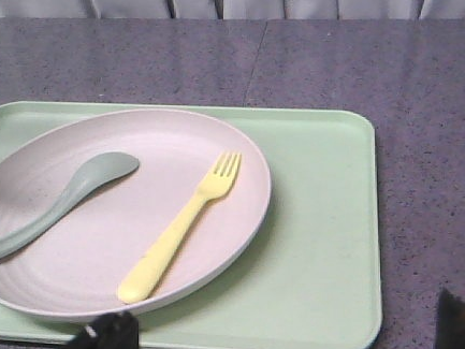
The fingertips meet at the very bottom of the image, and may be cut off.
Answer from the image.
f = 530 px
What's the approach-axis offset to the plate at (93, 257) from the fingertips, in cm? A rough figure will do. 24cm forward.
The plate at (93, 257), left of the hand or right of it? Left, I think.
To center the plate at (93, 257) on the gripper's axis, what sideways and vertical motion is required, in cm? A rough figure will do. It's 13cm left and 10cm down in the gripper's frame.
